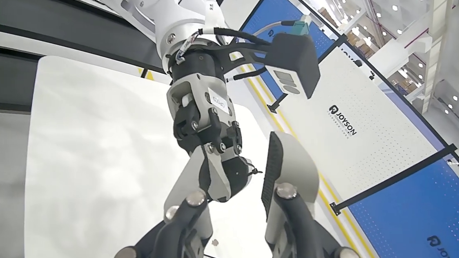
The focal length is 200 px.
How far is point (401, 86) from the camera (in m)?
5.12
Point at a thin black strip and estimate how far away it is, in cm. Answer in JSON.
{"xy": [449, 150], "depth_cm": 129.5}
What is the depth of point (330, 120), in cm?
167.8
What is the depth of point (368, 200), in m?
1.57
